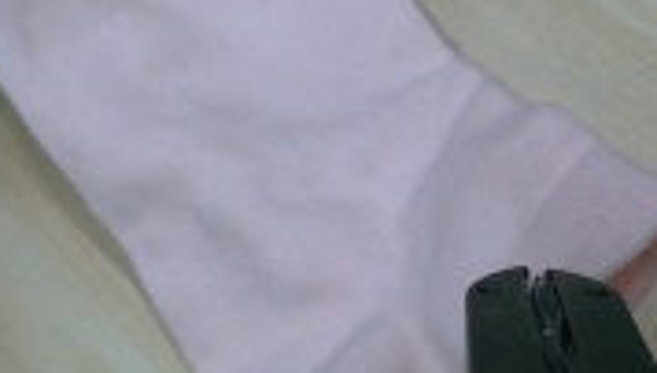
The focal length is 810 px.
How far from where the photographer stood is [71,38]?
0.188 metres

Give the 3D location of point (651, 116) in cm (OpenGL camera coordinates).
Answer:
(6.2, 1.4, -14.9)

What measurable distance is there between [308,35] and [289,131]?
22mm

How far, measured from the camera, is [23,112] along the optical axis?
0.605ft

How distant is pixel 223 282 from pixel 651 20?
0.098m

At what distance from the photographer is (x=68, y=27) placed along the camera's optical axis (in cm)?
18.9

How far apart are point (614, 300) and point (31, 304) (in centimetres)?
12.8

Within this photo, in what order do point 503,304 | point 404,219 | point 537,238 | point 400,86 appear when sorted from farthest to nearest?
point 400,86 > point 404,219 > point 537,238 > point 503,304

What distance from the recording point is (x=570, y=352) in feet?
0.259

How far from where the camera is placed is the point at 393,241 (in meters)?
0.141

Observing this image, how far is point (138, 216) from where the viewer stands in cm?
16.9

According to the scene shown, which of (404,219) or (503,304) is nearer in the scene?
(503,304)

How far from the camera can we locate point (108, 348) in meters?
0.164

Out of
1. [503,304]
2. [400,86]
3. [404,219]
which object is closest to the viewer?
[503,304]

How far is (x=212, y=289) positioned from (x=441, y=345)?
0.053 meters

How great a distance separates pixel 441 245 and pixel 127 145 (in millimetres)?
76

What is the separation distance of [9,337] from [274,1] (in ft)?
0.289

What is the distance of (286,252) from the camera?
14.8cm

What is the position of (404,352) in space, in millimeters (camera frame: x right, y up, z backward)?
(12, -25, -121)

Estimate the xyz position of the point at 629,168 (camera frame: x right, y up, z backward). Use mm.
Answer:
(41, 3, -107)

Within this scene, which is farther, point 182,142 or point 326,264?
point 182,142

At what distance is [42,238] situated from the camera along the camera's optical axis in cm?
18.2

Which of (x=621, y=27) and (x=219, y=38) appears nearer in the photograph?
(x=621, y=27)
